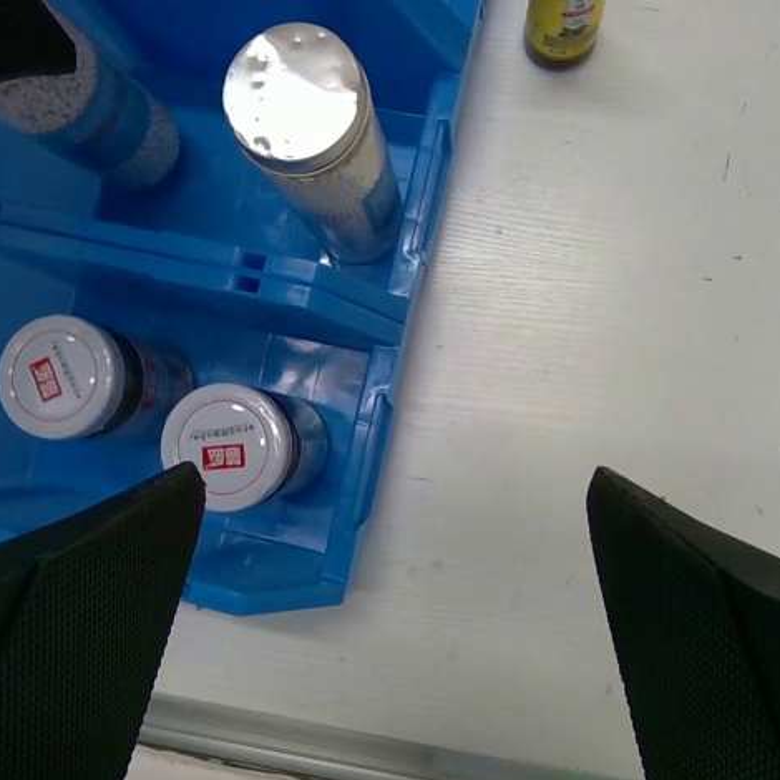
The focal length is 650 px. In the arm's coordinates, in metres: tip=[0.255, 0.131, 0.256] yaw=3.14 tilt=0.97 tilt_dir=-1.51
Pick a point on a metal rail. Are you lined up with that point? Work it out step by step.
Metal rail: pixel (389, 749)
Going straight down, the gripper lands at: (451, 468)
Gap right in the picture ≈ -0.037 m
Gap up in the picture ≈ -0.169 m
Picture right, in the arm's axes = (cos(yaw), sin(yaw)) = (cos(3.14), sin(3.14)) = (-1.000, 0.002)
Picture up, in the arm's axes = (-sin(yaw), cos(yaw)) = (-0.002, -1.000)
Move = gap right × picture right + gap up × picture up = -0.037 × (-1.000, 0.002) + (-0.169) × (-0.002, -1.000) = (0.037, 0.169) m
New position = tip + move = (0.255, 0.131) + (0.037, 0.169) = (0.292, 0.300) m
Length of the move = √(0.037² + 0.169²) = 0.173 m
Lined up (within 0.02 m)? 0.173 ≥ 0.02, so no
